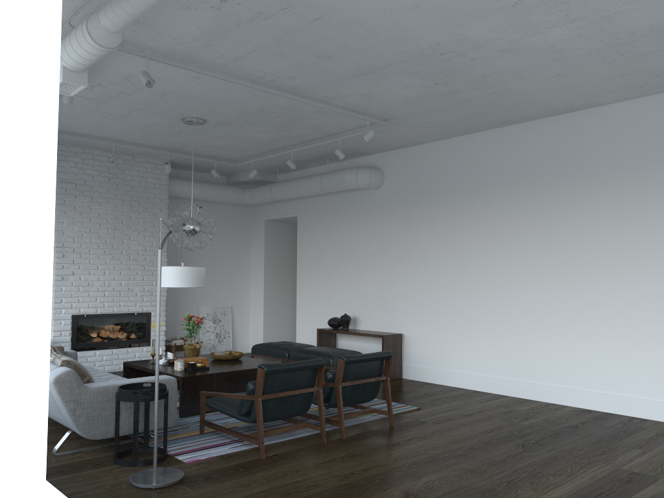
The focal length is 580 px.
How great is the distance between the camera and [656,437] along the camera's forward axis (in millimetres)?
4999

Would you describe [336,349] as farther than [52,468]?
Yes

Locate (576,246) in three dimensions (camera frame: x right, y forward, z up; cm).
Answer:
(266, 627, 2)

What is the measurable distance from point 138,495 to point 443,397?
3.99m

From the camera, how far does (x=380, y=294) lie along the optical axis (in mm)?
8351

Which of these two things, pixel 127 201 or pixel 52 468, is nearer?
pixel 52 468

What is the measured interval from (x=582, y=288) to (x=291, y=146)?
420 centimetres

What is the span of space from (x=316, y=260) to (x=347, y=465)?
5.44 m

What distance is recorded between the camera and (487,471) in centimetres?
406

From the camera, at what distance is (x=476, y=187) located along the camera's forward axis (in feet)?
23.7

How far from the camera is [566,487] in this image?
3.76 m

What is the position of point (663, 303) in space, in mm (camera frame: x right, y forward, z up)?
(3239, 5615, -535)

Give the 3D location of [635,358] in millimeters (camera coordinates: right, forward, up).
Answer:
(3051, 5776, -1104)

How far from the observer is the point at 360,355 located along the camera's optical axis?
5.09m

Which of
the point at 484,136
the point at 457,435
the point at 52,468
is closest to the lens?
the point at 52,468

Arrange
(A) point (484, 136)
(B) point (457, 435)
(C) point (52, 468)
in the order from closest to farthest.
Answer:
1. (C) point (52, 468)
2. (B) point (457, 435)
3. (A) point (484, 136)

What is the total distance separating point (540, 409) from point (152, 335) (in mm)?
5638

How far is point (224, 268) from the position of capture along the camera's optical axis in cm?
1037

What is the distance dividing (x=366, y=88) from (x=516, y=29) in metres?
1.70

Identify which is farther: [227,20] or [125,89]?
[125,89]

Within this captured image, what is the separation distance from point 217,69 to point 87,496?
356 centimetres

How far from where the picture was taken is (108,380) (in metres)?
5.35

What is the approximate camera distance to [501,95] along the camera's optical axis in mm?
5823
